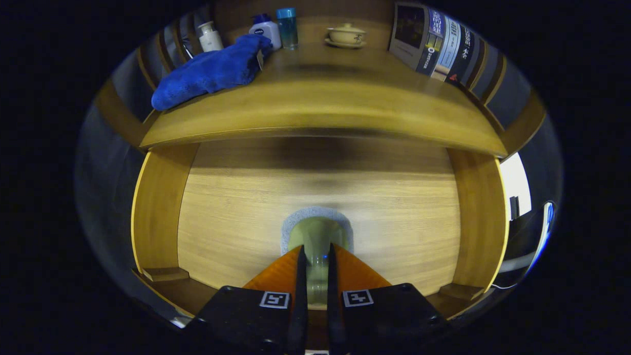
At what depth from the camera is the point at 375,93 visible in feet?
0.514

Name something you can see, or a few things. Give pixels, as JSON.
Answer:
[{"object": "printed booklet", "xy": [435, 42]}, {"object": "drawer handle", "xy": [316, 236]}, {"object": "clear blue-capped bottle", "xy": [287, 27]}, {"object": "crumpled blue cloth", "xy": [210, 73]}, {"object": "white bottle", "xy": [209, 36]}, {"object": "blue cap", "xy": [261, 19]}]

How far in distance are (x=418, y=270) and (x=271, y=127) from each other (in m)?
0.284

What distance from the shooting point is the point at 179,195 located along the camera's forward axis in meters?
0.222

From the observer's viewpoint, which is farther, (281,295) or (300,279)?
(300,279)

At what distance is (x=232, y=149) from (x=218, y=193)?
0.297 feet

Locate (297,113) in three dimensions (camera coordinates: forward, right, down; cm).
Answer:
(14.4, -1.7, -6.8)

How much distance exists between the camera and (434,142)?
0.428 feet

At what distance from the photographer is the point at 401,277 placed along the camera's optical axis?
0.173m

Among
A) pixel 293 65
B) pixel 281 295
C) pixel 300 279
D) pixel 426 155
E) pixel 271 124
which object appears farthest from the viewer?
pixel 426 155

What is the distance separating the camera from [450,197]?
0.218 meters

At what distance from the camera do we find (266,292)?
6.2cm

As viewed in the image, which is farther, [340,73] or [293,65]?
[293,65]

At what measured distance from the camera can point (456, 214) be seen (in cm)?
20.5

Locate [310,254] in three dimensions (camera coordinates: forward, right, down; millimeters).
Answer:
(129, -4, 75)

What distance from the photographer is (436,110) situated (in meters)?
0.146

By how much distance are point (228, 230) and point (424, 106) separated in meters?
0.321

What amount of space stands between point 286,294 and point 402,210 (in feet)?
0.681
